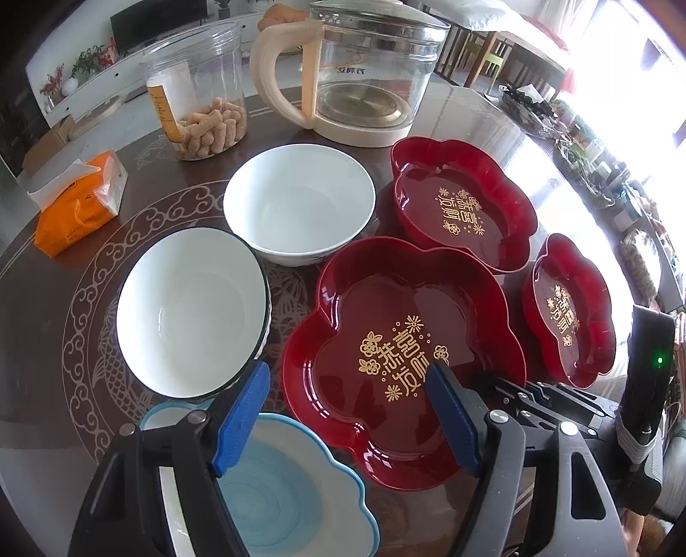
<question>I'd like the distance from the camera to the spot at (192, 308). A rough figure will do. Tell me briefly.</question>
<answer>0.17 meters.</answer>
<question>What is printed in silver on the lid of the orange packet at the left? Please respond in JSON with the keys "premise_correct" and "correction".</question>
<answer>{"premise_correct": false, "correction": "The orange packet has no visible lid with silver printing; a white sheet sticks out of its top."}</answer>
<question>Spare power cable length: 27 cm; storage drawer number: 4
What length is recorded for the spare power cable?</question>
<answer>27 cm</answer>
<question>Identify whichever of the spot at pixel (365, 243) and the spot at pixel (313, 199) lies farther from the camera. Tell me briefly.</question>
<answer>Probably the spot at pixel (313, 199).</answer>
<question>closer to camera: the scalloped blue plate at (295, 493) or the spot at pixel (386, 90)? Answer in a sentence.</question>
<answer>The scalloped blue plate at (295, 493) is nearer.</answer>
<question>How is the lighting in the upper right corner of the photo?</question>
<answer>The upper right corner is very bright and overexposed.</answer>
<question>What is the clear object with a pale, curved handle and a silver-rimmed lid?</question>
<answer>A glass kettle or pitcher</answer>
